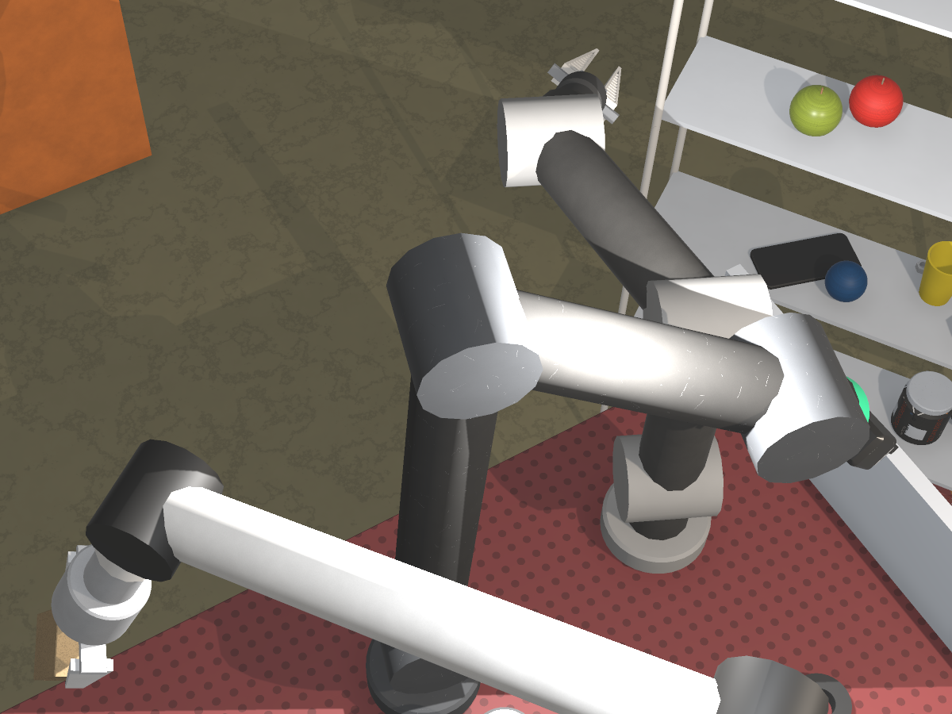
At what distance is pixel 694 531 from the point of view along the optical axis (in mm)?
1699

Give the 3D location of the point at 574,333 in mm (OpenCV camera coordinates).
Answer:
(73, -17, 1115)

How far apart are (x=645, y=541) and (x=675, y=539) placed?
0.112ft

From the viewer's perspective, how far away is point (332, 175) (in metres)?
3.206

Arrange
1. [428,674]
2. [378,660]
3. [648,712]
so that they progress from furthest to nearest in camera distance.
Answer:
[378,660] > [428,674] > [648,712]

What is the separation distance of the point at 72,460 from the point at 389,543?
124.8 cm

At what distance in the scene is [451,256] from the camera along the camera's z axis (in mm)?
1101

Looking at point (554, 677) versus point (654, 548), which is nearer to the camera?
point (554, 677)

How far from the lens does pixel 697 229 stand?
2375mm

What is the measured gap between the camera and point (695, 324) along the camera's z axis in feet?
4.495

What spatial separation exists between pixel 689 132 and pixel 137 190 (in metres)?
1.193

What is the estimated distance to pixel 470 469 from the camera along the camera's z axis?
122.6cm

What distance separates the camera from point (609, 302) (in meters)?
3.034

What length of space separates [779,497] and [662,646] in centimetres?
24.3

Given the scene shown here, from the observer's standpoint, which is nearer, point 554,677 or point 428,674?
point 554,677

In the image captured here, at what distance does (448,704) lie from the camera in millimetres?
1572

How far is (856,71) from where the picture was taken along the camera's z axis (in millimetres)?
3434

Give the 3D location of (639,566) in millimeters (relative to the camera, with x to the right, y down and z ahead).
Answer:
(184, 235, 1696)

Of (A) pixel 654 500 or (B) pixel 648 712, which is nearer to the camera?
(B) pixel 648 712

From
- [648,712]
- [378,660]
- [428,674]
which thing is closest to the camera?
[648,712]

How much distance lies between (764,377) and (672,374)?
0.080 metres

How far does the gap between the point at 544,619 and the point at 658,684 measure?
0.301 feet

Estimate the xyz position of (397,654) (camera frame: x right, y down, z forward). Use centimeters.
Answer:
(-7.7, 29.2, 148.2)
